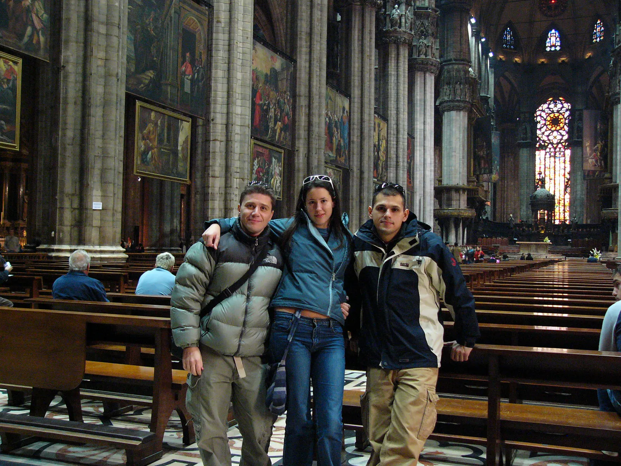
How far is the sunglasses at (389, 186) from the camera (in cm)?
337.0
